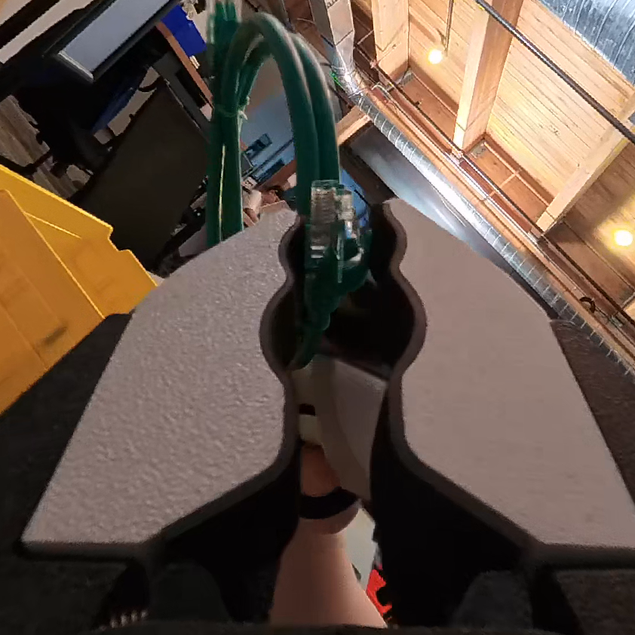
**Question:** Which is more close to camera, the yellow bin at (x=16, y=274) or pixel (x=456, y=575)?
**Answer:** pixel (x=456, y=575)

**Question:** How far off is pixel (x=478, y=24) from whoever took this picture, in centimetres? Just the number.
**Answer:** 422.0

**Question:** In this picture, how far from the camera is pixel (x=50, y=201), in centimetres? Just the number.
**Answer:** 54.3

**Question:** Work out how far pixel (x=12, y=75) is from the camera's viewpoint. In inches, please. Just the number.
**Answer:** 97.3

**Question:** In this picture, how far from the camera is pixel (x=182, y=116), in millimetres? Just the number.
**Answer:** 1561

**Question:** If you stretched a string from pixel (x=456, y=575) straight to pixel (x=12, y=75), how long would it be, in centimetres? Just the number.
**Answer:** 290.3

